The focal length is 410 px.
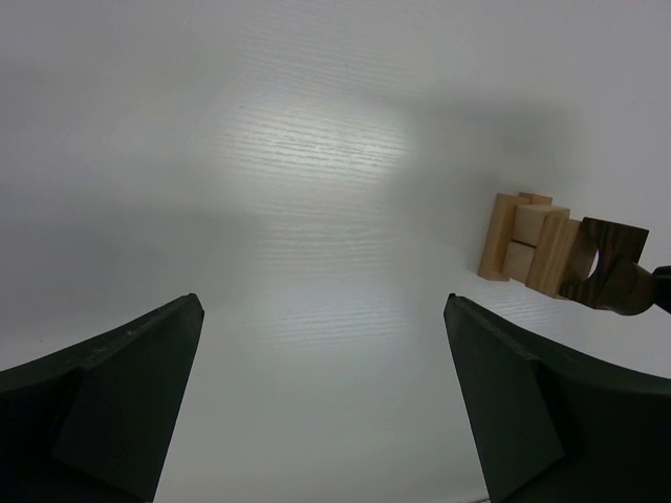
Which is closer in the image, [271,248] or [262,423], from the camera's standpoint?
[271,248]

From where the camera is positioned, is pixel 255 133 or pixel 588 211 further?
pixel 588 211

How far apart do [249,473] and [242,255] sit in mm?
183

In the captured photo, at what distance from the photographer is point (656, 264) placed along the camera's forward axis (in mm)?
459

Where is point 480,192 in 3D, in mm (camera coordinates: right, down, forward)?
(118, -50, 342)

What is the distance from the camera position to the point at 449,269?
350mm

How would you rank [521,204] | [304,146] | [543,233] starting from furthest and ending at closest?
[521,204] > [543,233] > [304,146]

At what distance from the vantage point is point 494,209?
35.1 cm

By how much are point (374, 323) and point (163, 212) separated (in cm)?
18.1

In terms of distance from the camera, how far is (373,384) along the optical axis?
35.2 centimetres

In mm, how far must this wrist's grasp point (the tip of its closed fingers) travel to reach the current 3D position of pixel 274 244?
145

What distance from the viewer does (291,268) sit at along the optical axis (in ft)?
0.974

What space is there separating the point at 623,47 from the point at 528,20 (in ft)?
0.368

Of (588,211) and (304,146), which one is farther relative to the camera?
(588,211)

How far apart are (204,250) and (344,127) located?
0.127 meters

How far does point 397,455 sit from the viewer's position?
15.17 inches

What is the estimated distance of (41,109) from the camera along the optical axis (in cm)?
21.9

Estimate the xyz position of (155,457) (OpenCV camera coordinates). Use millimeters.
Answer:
(-50, 56, 111)

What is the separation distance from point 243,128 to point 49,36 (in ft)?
0.354

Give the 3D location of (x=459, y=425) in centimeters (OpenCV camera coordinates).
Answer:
(12.0, 17.3, 40.6)

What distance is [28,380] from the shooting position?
73 mm

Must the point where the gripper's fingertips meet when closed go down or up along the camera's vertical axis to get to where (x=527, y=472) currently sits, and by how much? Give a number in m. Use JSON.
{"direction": "down", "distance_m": 0.027}

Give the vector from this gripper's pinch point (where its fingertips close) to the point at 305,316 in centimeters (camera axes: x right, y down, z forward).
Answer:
(-1.9, 3.1, 16.2)

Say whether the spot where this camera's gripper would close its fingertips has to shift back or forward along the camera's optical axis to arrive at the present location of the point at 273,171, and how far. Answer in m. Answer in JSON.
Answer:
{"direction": "forward", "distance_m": 0.125}

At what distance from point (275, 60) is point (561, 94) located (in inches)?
9.77

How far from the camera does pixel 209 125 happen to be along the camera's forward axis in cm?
25.2

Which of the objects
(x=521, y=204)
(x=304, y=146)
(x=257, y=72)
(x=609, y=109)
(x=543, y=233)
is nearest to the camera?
(x=257, y=72)
